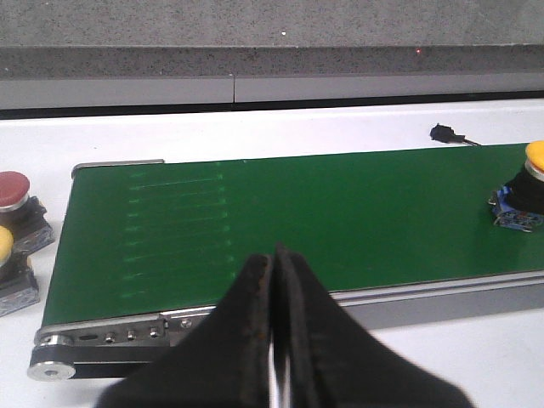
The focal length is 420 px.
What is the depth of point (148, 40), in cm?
48.4
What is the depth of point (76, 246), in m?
0.316
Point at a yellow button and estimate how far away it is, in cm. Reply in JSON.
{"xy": [6, 238], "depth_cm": 31.1}
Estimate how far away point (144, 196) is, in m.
0.355
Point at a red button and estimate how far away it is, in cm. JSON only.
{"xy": [14, 183], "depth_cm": 34.8}
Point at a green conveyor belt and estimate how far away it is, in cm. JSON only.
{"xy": [159, 237], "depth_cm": 32.8}
